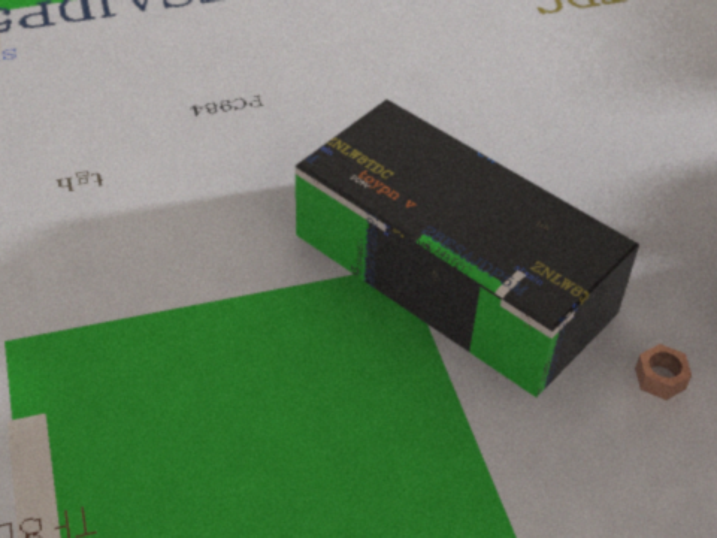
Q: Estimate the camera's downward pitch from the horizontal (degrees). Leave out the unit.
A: 48
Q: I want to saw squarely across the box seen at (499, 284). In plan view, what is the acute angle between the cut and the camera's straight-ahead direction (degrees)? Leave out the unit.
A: 41
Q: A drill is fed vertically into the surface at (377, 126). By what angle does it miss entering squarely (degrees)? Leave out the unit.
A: 0
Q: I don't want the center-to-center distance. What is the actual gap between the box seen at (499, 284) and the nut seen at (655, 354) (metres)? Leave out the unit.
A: 0.014
